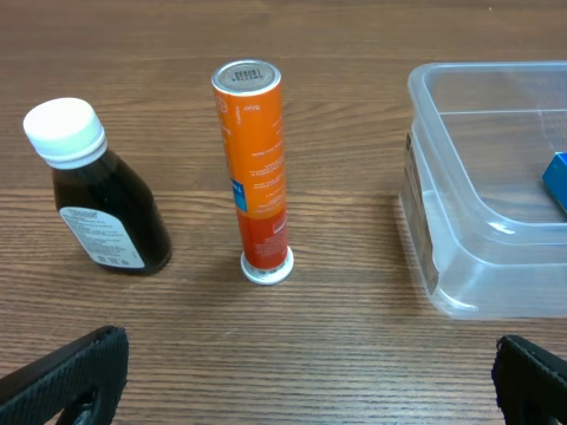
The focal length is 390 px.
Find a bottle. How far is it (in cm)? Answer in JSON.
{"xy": [108, 210], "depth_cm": 20.0}
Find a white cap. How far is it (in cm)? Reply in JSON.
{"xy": [63, 125], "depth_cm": 16.9}
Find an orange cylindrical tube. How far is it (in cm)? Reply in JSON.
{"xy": [246, 80], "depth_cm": 14.9}
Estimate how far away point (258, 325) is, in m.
0.23
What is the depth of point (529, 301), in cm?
22.5
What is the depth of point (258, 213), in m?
0.19
